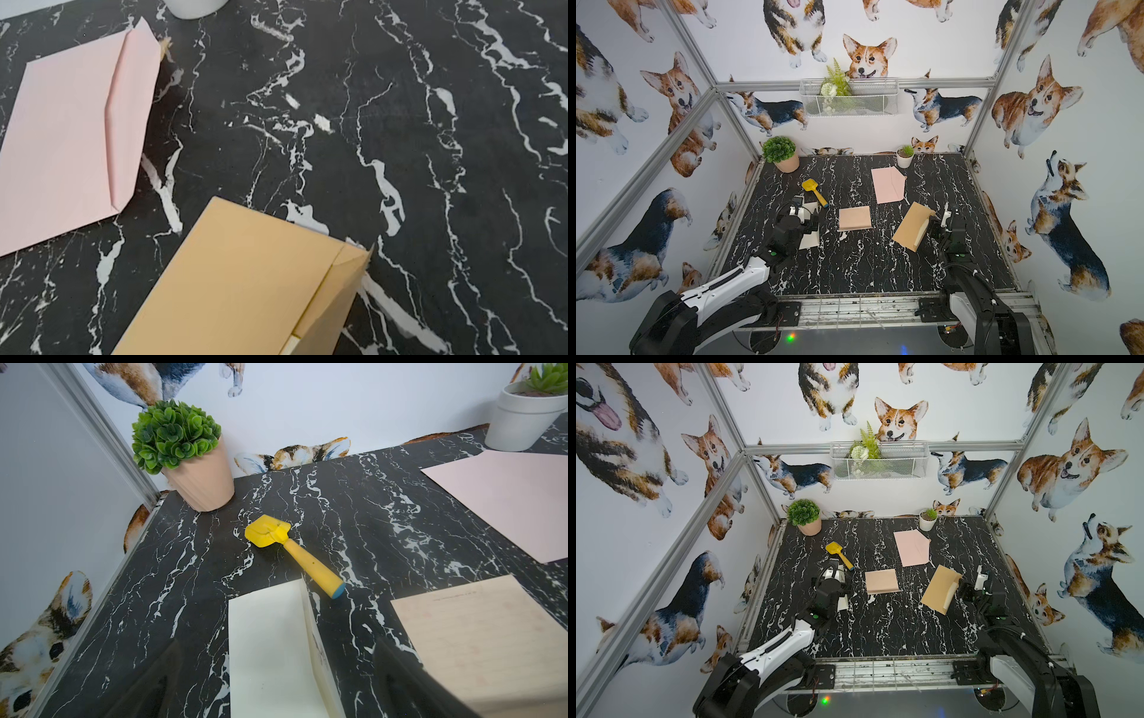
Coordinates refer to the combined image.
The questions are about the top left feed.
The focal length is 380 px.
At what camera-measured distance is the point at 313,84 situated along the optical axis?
0.963 ft

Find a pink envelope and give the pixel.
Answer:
[64, 154]

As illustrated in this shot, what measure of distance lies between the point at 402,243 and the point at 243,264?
91mm

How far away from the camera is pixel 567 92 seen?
0.737 ft

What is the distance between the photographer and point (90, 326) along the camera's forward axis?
0.228 meters

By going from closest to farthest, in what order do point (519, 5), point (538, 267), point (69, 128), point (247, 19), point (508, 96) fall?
point (538, 267)
point (508, 96)
point (519, 5)
point (69, 128)
point (247, 19)

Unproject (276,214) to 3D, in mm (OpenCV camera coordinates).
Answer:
(-3, 22, 235)

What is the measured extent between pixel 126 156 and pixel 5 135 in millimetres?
140

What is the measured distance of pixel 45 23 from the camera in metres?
0.466

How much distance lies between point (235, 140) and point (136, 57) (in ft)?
0.463

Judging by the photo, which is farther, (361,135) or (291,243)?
(361,135)

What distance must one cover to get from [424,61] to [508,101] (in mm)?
68

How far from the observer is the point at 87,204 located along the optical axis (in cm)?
28.2

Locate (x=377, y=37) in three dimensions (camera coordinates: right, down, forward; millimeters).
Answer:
(78, -107, 305)

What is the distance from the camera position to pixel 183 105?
0.318m

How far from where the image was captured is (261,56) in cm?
33.0

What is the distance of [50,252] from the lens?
0.269 meters

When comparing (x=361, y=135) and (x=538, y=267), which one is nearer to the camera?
(x=538, y=267)
